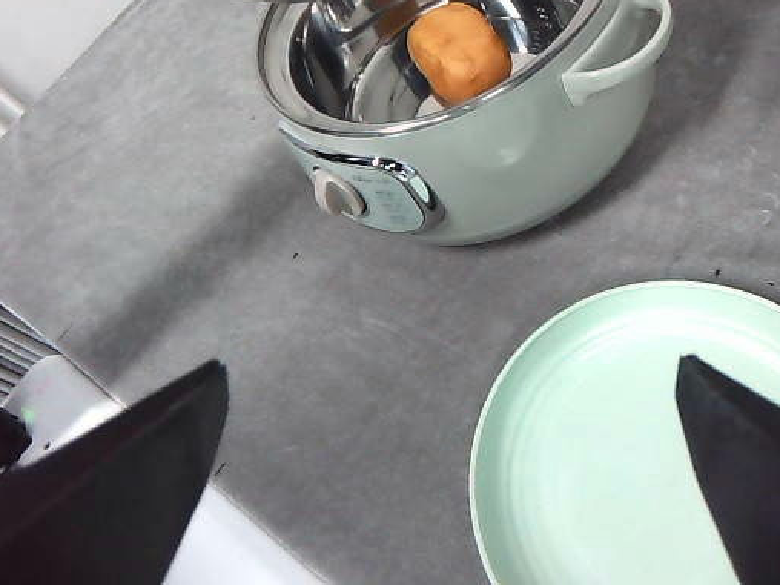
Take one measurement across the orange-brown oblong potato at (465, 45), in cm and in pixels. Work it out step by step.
Real size: about 5.4 cm
Edge pixels: (423, 73), (491, 29)
Size in the image = sqrt((491 - 423)^2 + (73 - 29)^2) = 81 px
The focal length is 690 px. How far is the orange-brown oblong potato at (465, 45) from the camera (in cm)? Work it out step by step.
Distance from the camera = focal length * real size / size in the image = 690 * 5.4 / 81 = 46.0 cm
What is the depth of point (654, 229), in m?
0.43
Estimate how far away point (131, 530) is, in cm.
9.3
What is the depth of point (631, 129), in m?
0.43
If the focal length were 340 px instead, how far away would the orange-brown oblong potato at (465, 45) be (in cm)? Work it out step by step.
Distance from the camera = focal length * real size / size in the image = 340 * 5.4 / 81 = 22.7 cm
